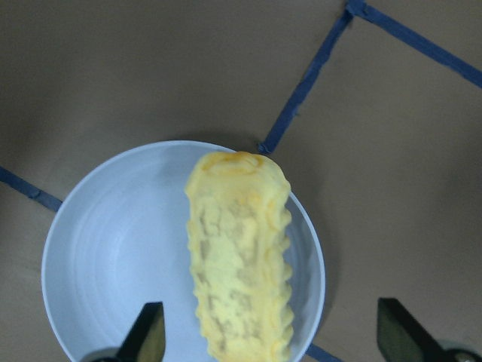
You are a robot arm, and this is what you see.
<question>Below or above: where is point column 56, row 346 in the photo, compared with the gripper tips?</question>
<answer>below</answer>
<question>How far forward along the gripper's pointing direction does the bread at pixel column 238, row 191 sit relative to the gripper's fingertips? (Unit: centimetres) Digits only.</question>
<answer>4.7</answer>
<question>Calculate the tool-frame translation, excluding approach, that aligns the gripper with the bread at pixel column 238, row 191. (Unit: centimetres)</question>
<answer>left 1.4, up 4.6</answer>
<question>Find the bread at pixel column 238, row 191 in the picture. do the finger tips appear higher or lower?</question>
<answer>lower</answer>
